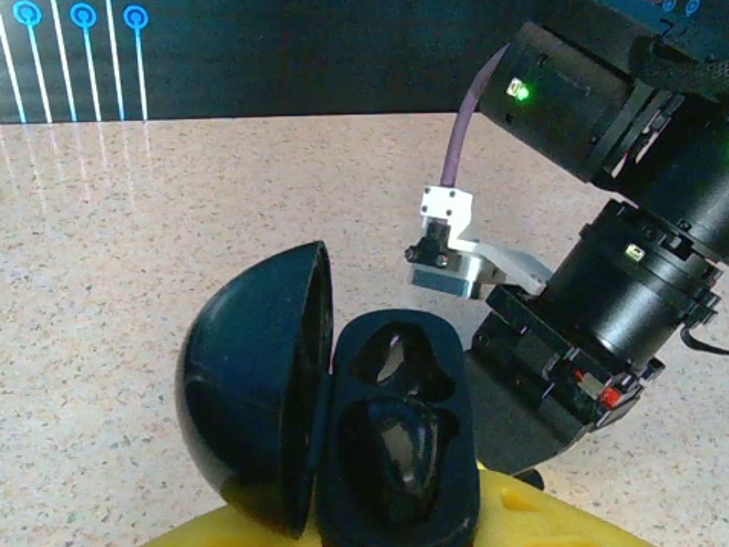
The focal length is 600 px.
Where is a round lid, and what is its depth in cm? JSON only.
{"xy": [254, 384], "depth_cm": 6.5}
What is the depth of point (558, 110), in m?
0.240
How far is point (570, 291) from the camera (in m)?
0.257
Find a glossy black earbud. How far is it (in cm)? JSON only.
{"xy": [399, 454], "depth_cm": 6.7}
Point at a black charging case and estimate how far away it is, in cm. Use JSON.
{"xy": [388, 537], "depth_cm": 6.6}
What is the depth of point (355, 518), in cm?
6.7
